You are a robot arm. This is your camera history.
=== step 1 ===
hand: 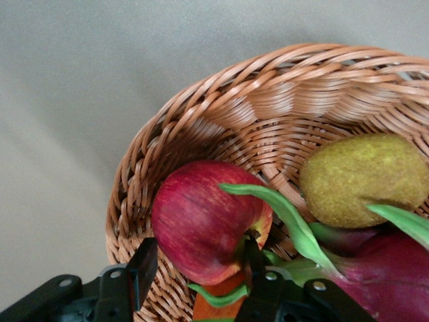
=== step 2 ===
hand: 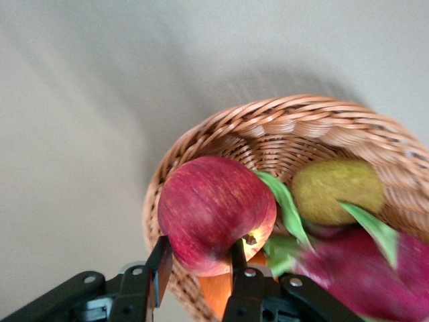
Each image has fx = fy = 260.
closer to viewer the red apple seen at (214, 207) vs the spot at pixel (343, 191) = red apple seen at (214, 207)
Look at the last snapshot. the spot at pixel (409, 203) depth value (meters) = 0.190
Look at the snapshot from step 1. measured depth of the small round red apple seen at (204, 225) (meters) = 0.129
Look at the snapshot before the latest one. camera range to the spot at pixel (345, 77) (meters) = 0.121
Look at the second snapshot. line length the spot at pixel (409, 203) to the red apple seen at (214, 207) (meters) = 0.153
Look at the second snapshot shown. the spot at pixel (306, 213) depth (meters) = 0.209
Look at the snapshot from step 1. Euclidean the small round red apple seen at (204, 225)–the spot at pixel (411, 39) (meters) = 0.178
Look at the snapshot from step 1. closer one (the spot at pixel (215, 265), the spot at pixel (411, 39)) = spot at pixel (215, 265)
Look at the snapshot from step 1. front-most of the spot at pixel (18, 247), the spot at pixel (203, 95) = spot at pixel (203, 95)
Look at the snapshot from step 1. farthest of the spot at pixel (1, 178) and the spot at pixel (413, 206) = spot at pixel (1, 178)
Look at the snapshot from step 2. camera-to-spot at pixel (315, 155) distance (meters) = 0.224
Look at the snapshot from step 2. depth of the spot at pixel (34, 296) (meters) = 0.363
